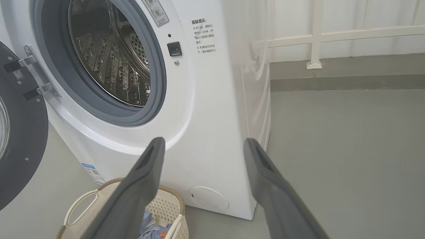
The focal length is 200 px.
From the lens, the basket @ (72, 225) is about forty-seven centimetres away.
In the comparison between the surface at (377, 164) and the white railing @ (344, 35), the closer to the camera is the surface at (377, 164).
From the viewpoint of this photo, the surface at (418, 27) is ninety centimetres away.
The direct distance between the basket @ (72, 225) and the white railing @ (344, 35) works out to one hundred thirty-three centimetres.
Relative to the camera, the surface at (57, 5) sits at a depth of forty-one centimetres.
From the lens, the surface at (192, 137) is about forty-one centimetres away.
